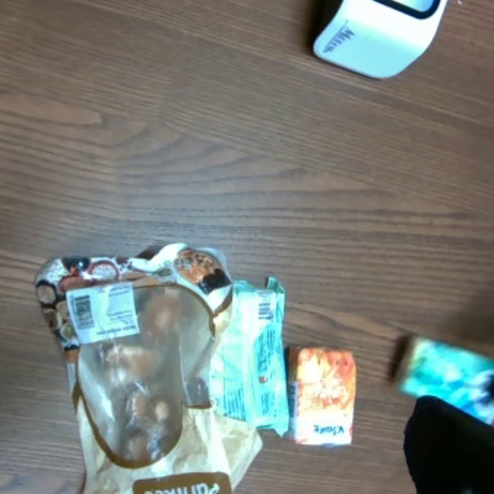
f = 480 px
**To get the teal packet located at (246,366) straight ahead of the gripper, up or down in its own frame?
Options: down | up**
down

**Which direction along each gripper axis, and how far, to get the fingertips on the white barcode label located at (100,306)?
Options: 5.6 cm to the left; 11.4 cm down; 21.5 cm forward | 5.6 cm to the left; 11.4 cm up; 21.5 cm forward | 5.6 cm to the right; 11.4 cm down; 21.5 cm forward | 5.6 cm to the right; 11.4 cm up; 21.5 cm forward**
5.6 cm to the left; 11.4 cm down; 21.5 cm forward

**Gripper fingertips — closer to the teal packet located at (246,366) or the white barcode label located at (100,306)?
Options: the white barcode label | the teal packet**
the white barcode label

